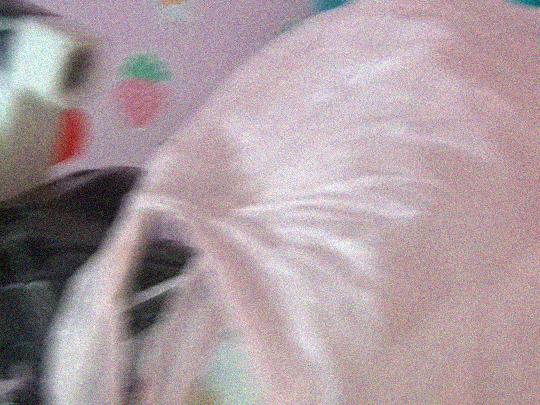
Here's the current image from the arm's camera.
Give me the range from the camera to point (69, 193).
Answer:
About 0.246 m.
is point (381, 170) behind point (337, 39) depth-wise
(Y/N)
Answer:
N.
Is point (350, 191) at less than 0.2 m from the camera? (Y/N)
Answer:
Y.
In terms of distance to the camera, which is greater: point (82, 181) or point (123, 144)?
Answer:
Point (123, 144).
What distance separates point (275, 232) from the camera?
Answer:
About 0.103 m.
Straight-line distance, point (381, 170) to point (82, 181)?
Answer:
About 0.195 m.
